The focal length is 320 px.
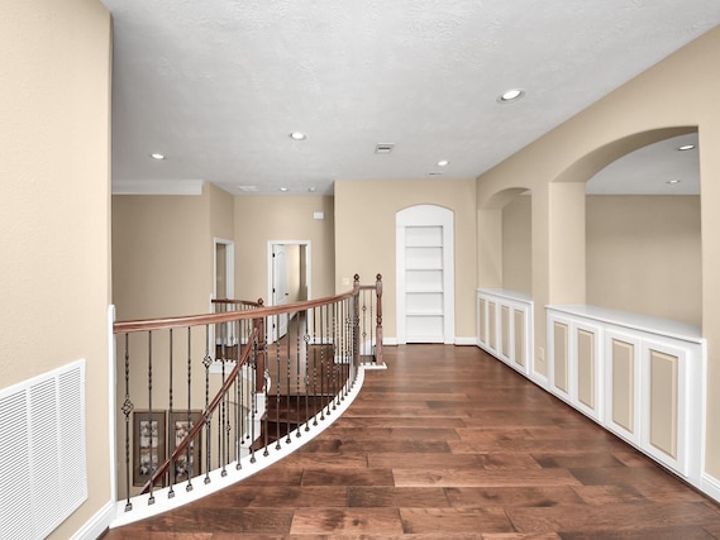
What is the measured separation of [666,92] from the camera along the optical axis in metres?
2.24

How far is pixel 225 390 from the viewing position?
279 centimetres

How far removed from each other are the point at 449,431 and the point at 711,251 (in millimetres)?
2025

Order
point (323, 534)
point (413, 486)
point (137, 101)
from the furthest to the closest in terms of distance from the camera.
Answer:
point (137, 101) → point (413, 486) → point (323, 534)

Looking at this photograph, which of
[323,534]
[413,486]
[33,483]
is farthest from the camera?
[413,486]

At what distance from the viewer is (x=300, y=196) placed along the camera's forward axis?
6390 millimetres

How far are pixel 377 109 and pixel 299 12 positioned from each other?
119 cm

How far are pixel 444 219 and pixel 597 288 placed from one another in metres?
3.32

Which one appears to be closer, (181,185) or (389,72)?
(389,72)

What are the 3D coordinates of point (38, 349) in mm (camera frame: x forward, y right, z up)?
(1225, -1310, -324)

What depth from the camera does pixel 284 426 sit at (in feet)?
12.5

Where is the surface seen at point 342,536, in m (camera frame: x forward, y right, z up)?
(1.57, -0.09, -1.31)

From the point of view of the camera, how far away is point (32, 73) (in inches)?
46.9

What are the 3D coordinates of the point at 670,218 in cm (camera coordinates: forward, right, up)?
(628, 569, 96)

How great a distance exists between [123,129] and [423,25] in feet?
9.71

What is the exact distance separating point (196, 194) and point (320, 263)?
8.50 feet

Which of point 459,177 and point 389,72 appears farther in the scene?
point 459,177

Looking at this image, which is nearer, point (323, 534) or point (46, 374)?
point (46, 374)

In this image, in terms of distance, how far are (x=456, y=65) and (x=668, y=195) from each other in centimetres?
645

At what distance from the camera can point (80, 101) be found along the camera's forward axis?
4.66ft

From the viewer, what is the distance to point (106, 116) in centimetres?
159

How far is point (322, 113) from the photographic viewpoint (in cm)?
281

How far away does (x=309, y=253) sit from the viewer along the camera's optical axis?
6494 mm
